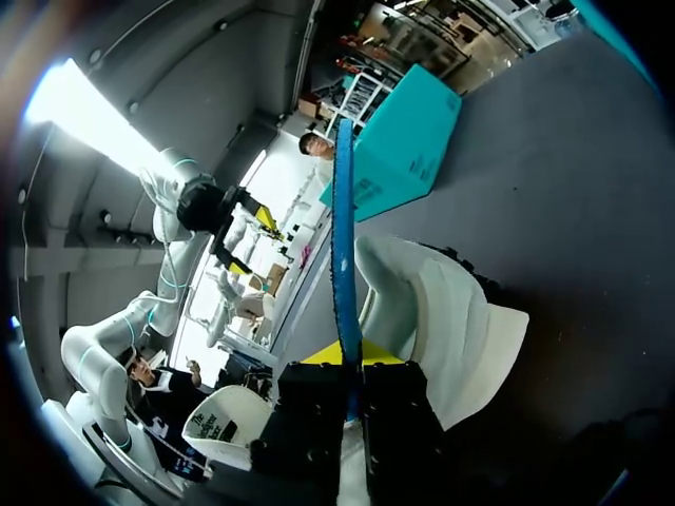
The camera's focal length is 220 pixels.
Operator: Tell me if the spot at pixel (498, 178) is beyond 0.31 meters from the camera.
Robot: no
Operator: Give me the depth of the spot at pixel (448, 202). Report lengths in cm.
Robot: 27 centimeters
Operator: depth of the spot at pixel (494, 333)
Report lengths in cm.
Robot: 12 centimeters
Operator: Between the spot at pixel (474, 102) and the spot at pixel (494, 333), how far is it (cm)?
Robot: 45 centimeters
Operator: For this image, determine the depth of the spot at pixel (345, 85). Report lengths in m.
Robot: 2.71 meters
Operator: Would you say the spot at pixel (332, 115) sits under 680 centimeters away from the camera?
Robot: yes
